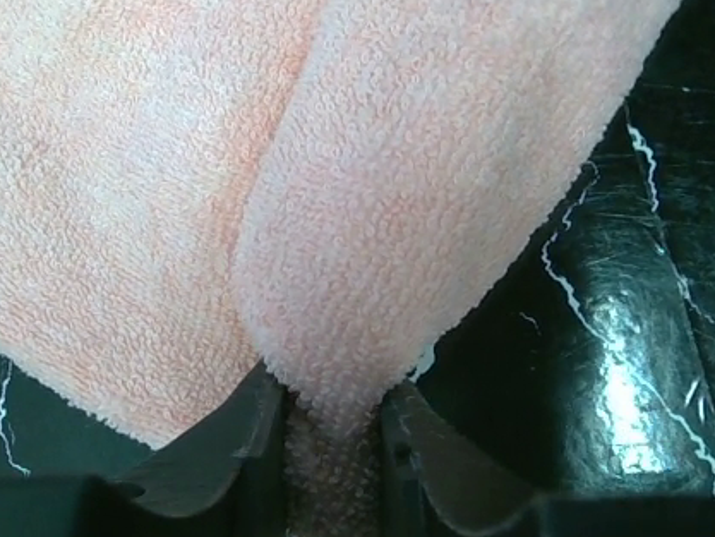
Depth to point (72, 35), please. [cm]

16.4 centimeters.

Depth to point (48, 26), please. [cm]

16.5 centimeters.

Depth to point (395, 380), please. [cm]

12.8 centimeters.

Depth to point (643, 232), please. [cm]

14.4 centimeters.

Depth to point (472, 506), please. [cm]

7.2 centimeters.

